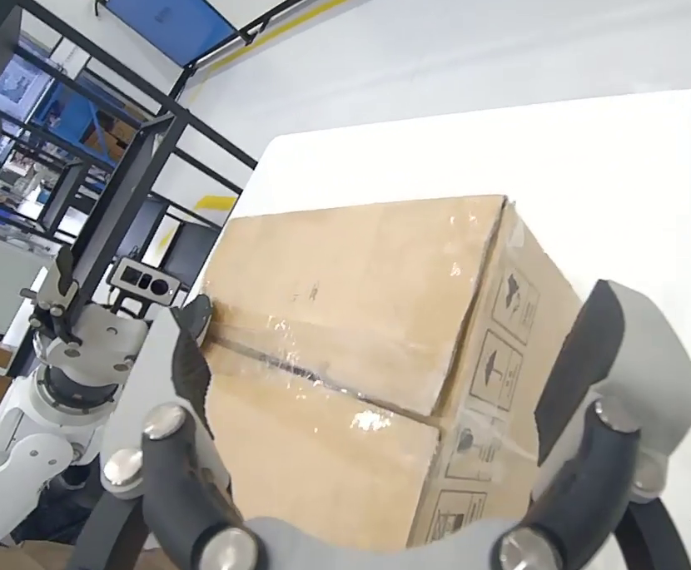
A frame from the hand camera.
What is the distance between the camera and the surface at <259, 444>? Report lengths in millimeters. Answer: 258 millimeters
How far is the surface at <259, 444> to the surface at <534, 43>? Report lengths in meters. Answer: 1.560 meters
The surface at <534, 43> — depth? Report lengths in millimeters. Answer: 1295 millimeters
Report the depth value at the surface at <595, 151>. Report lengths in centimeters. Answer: 34.1 centimeters
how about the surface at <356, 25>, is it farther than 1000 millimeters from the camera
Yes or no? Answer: yes
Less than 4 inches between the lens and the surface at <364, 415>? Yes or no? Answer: no
